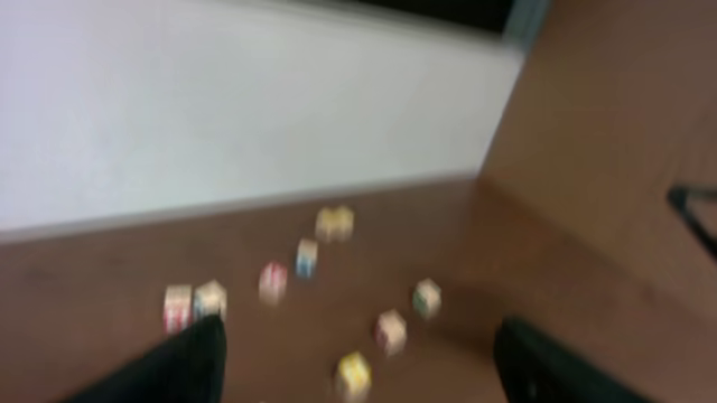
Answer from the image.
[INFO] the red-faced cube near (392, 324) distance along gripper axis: 31.1cm
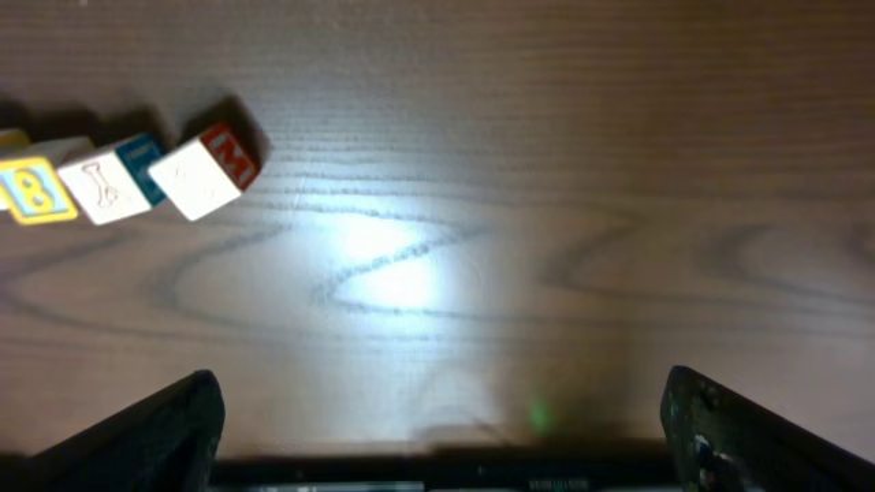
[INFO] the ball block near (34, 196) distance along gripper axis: 11.7cm
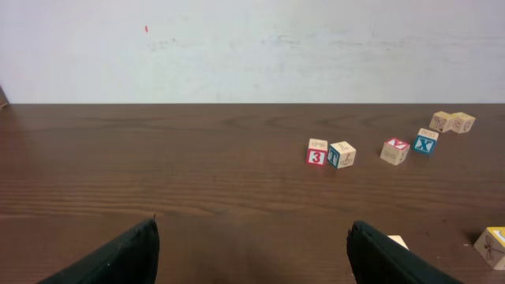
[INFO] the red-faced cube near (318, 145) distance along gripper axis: 29.3cm
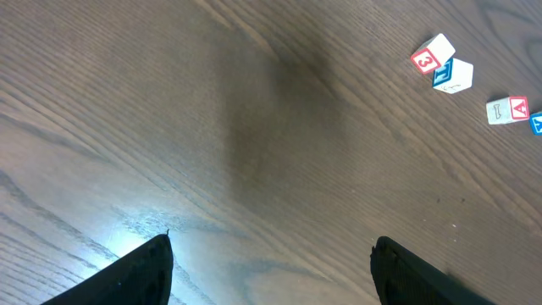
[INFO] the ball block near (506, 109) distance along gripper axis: 26.1cm
